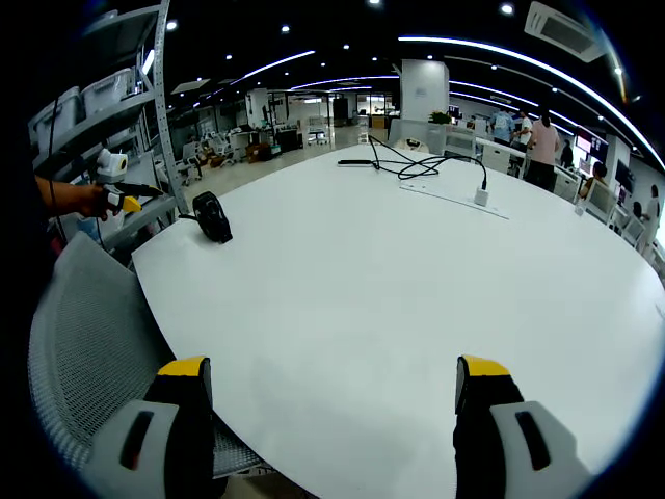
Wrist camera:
- Range to the spot at pixel <192, 192> in cm?
- 307.7cm
- In terms of depth, which comes first from the camera: the spot at pixel <315, 446> or the spot at pixel <194, 96>?
- The spot at pixel <315, 446>
- What's the distance from my viewpoint to the spot at pixel <214, 349> in cm?
- 20.4cm
- Depth estimate for the spot at pixel <375, 193>, please. Answer in cm.
- 51.4cm
- From where this photo was taken, how far away is the spot at pixel <255, 140> in cm?
- 431.1cm
- Guess how far the spot at pixel <317, 317> is from the lens. Answer in cm.
- 24.1cm
